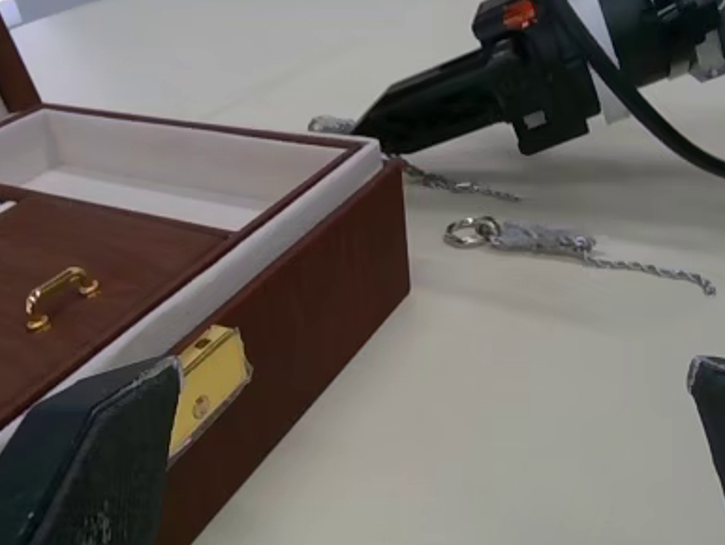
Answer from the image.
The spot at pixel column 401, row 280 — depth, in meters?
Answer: roughly 0.256 m
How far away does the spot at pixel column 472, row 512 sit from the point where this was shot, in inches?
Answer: roughly 6.9 in
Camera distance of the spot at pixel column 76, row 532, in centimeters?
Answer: roughly 6.7 cm
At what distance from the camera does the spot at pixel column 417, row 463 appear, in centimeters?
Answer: roughly 19.3 cm
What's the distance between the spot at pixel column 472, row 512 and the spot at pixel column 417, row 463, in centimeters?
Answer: roughly 2.2 cm
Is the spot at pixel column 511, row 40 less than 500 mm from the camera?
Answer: yes
